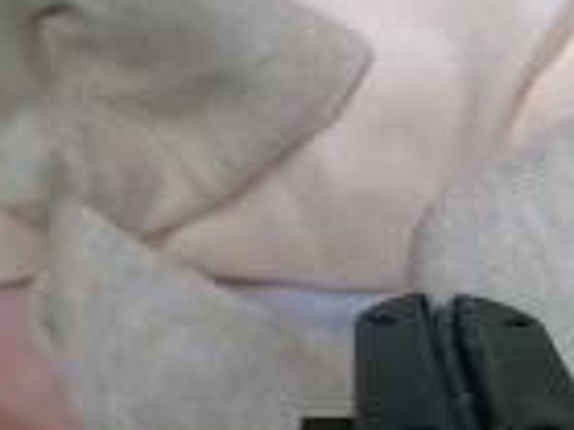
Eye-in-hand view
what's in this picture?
a blurry close-up of overlapping grey-beige and pale peach fabric, with a dark two-fingered gripper at the bottom right and bits of pink and pale lavender showing near the bottom.
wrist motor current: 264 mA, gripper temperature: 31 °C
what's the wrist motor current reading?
the wrist motor current is 264 mA.
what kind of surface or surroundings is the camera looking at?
it's looking at a pile of loose, overlapping cloth, and you can't really tell what's under it.
please estimate depth for the spot at pixel 464,43
(in m) Format: JSON
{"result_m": 0.174}
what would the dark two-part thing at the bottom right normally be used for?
it looks like the robot's gripper, which is for grabbing and holding things.
